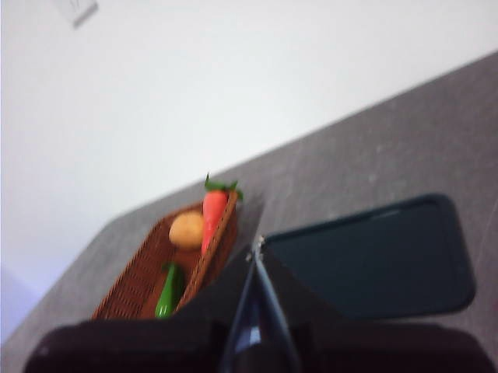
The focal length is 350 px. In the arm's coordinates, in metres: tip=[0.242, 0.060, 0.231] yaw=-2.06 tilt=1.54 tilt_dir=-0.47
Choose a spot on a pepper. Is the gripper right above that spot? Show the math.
Pepper: at (167, 291)
Where the gripper would land: below the image
Gap right in the image ≈ -0.226 m
Gap up in the image ≈ 0.281 m
Image right, in the arm's axes = (cos(yaw), sin(yaw)) = (cos(-2.06), sin(-2.06)) = (-0.470, -0.883)
Image up, in the arm's axes = (-sin(yaw), cos(yaw)) = (0.883, -0.470)
Move = gap right * image right + gap up * image up = -0.226 * (-0.470, -0.883) + 0.281 * (0.883, -0.470) = (0.354, 0.067) m
Goal = tip + move = (0.242, 0.060) + (0.354, 0.067) = (0.596, 0.127) m
Distance to move = sqrt(0.354^2 + 0.067^2) = 0.360 m
Lined up (within 0.02 m)? 0.360 >= 0.02, so no
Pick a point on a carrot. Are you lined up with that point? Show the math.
Carrot: at (212, 214)
Where the gripper would land: below the image
Gap right in the image ≈ -0.148 m
Gap up in the image ≈ 0.386 m
Image right, in the arm's axes = (cos(yaw), sin(yaw)) = (cos(-2.06), sin(-2.06)) = (-0.470, -0.883)
Image up, in the arm's axes = (-sin(yaw), cos(yaw)) = (0.883, -0.470)
Move = gap right * image right + gap up * image up = -0.148 * (-0.470, -0.883) + 0.386 * (0.883, -0.470) = (0.410, -0.051) m
Goal = tip + move = (0.242, 0.060) + (0.410, -0.051) = (0.652, 0.009) m
Distance to move = sqrt(0.410^2 + (-0.051)^2) = 0.413 m
Lined up (within 0.02 m)? 0.413 >= 0.02, so no
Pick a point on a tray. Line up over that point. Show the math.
Tray: at (373, 257)
Where the gripper would land: below the image
Gap right in the image ≈ 0.046 m
Gap up in the image ≈ 0.219 m
Image right, in the arm's axes = (cos(yaw), sin(yaw)) = (cos(-2.06), sin(-2.06)) = (-0.470, -0.883)
Image up, in the arm's axes = (-sin(yaw), cos(yaw)) = (0.883, -0.470)
Move = gap right * image right + gap up * image up = 0.046 * (-0.470, -0.883) + 0.219 * (0.883, -0.470) = (0.172, -0.144) m
Goal = tip + move = (0.242, 0.060) + (0.172, -0.144) = (0.414, -0.084) m
Distance to move = sqrt(0.172^2 + (-0.144)^2) = 0.224 m
Lined up before moving (within 0.02 m)? 0.224 >= 0.02, so no
